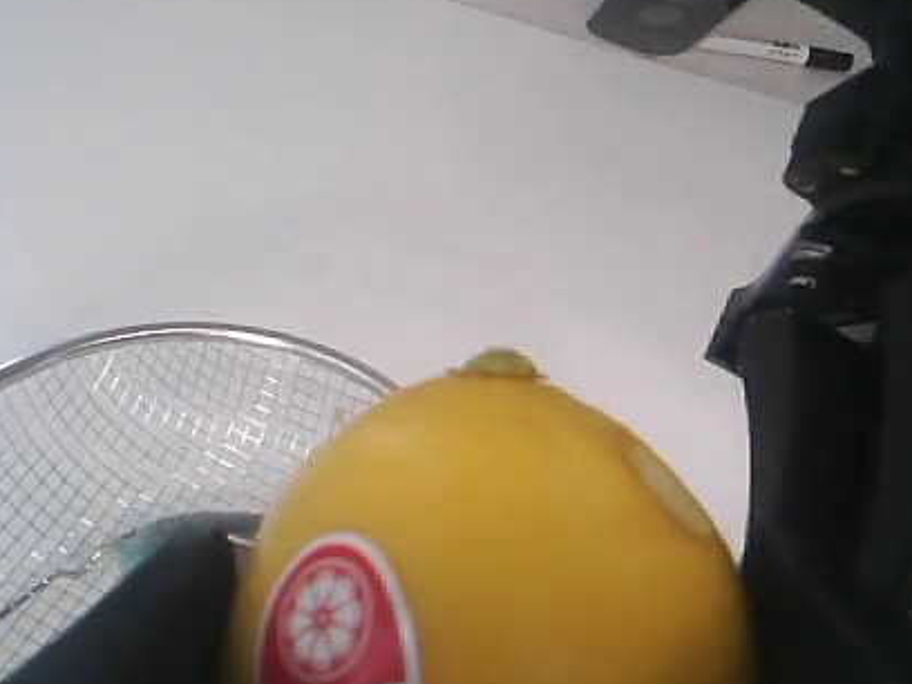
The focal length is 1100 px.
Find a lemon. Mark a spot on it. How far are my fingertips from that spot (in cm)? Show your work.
Where the fingertips would meet: at (491, 602), depth ≈ 12.0 cm
Lemon: at (526, 649), depth ≈ 9.4 cm
Forward = object depth - fingertip depth = 9.4 - 12.0 = -2.6 cm
Right of the fingertips ≈ 0.3 cm
Down from the fingertips ≈ -0.3 cm
Total distance = √(forward² + right² + down²) = √((-2.6)² + 0.3² + (-0.3)²) = 2.6 cm
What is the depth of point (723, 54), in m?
0.805
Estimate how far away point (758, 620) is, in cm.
10.8
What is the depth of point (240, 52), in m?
0.695
